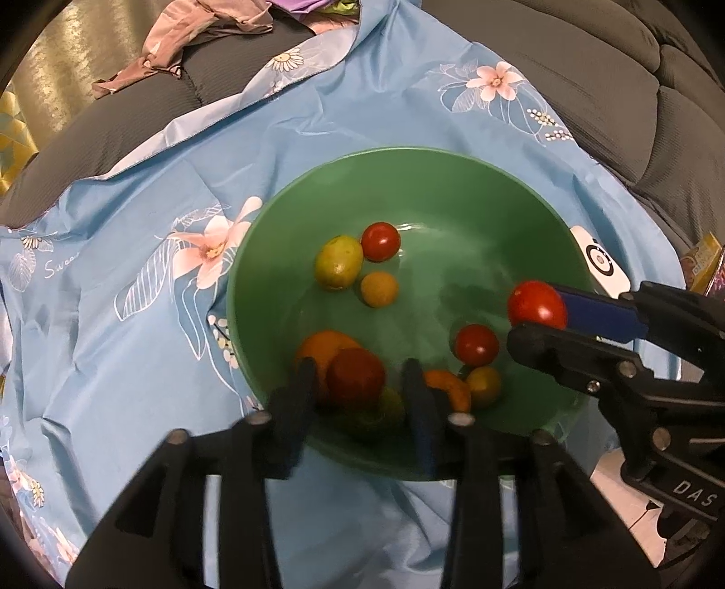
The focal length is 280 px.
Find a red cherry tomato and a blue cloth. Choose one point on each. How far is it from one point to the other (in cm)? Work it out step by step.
Red cherry tomato: at (381, 238), depth: about 20.9 cm
Blue cloth: at (144, 316), depth: about 20.0 cm
Gap across the image: about 22.7 cm
Depth gap = 20.9 - 20.0 = 0.9 cm
Straight-line distance = sqrt(gap across the image^2 + depth gap^2) = sqrt(22.7^2 + 0.9^2) = 22.7 cm
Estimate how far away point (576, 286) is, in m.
0.130
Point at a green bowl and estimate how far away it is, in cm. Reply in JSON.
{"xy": [476, 232], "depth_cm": 20.8}
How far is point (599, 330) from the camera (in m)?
0.089
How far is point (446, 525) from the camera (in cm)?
12.2
